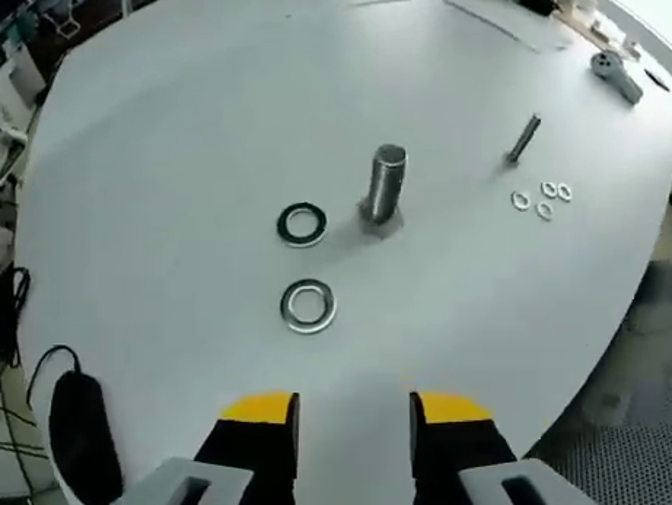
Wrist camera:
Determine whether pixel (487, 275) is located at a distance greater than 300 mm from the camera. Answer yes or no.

no

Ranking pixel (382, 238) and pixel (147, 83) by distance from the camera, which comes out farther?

Pixel (147, 83) is the more distant one.

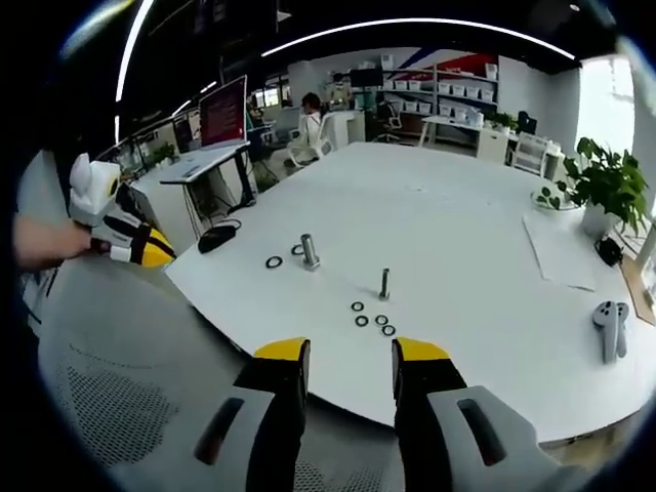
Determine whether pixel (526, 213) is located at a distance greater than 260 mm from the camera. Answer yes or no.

yes

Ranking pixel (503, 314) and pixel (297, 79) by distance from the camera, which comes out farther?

Pixel (297, 79) is the more distant one.

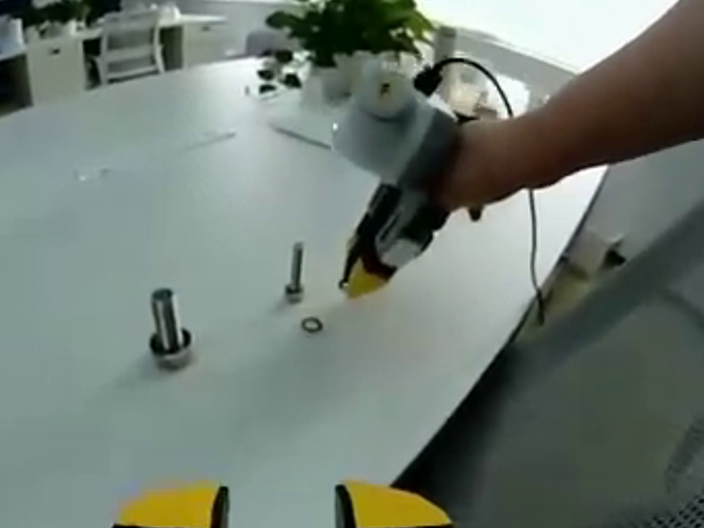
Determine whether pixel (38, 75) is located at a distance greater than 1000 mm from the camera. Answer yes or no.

yes

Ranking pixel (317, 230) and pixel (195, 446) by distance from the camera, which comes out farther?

Pixel (317, 230) is the more distant one.

